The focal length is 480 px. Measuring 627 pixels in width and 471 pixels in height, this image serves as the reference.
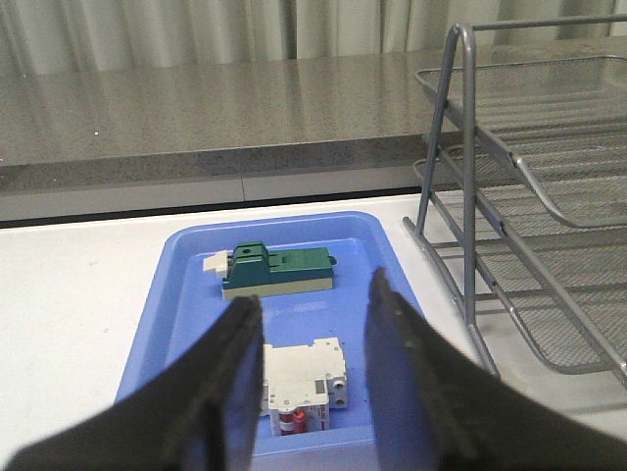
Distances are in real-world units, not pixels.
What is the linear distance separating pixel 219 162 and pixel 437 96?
32.5cm

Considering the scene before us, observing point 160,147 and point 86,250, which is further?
point 160,147

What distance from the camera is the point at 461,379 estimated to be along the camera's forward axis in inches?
3.07

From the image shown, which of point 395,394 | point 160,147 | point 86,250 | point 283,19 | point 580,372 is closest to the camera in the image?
point 395,394

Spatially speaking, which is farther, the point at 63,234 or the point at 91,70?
the point at 91,70

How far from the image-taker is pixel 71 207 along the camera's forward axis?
2.282 feet

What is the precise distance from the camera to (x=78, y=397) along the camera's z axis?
1.368ft

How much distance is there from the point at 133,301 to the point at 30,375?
0.391 feet

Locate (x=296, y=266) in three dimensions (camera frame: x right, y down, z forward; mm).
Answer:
(-19, 57, 517)

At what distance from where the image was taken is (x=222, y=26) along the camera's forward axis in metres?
1.197

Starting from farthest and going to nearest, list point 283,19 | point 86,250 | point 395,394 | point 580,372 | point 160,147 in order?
point 283,19 > point 160,147 > point 86,250 > point 580,372 > point 395,394

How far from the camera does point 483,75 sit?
608 mm

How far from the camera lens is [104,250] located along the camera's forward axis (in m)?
0.628

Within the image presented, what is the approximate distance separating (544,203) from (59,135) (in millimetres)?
709

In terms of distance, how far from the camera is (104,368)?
44.7 centimetres

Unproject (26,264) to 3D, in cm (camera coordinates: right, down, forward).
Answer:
(-36.1, 6.4, 60.9)

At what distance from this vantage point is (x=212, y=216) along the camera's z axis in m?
0.698

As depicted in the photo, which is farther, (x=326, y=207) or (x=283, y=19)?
(x=283, y=19)

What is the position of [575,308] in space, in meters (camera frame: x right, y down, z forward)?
(0.158, 0.057, 0.293)

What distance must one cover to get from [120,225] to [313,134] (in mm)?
305

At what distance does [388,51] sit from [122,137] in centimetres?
78.5

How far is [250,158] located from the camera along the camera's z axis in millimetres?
680

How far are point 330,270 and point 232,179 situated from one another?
0.250 metres
